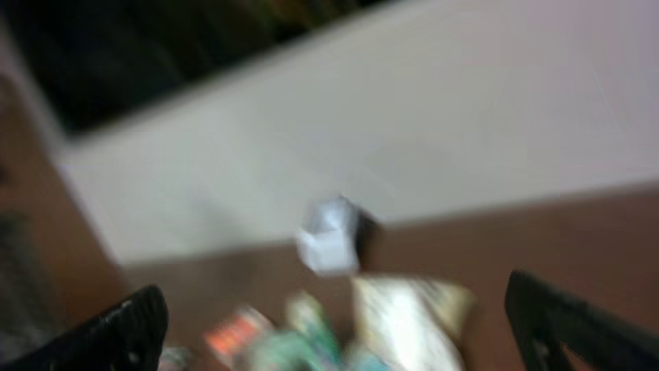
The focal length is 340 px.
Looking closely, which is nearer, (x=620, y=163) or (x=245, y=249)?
(x=620, y=163)

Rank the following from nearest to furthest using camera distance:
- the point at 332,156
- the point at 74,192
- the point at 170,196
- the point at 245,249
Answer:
the point at 332,156, the point at 245,249, the point at 170,196, the point at 74,192

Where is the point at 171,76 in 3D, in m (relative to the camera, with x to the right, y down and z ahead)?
(-0.360, -0.249, 0.772)

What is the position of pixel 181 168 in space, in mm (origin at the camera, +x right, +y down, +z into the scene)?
(-342, -37, 787)

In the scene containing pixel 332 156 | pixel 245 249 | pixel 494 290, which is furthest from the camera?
pixel 245 249

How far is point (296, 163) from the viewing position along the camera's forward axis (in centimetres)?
68.1

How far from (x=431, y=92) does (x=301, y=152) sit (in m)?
0.269

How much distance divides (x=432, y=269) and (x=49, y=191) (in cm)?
102.9

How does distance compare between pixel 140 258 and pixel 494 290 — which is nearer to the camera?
pixel 494 290

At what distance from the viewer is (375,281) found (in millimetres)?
384

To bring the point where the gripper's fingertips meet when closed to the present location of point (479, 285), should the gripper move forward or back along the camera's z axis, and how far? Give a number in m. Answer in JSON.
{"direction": "forward", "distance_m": 0.316}

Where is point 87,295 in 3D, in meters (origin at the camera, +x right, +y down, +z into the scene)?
(-0.611, 0.284, 0.844)

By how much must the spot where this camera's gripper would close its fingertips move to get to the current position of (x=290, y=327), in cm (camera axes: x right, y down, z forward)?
(-4.9, 16.1, 36.1)

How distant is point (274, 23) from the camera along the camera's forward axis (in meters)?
0.645

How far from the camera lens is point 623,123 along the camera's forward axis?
0.481 m

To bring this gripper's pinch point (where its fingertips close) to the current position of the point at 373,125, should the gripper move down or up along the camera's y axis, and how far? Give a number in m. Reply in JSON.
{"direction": "up", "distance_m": 0.140}

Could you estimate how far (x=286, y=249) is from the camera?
69.7cm

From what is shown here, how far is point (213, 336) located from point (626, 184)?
667 mm

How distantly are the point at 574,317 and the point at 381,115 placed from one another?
547 millimetres

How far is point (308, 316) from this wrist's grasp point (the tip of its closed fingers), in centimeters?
27.3

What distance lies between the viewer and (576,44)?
467mm

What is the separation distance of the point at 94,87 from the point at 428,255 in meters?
0.924

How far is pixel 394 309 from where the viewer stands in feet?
1.106

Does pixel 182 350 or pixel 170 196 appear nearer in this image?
pixel 182 350

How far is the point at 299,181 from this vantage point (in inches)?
27.36

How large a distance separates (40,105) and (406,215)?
104.6 cm

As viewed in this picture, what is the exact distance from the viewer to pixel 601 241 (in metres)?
0.411
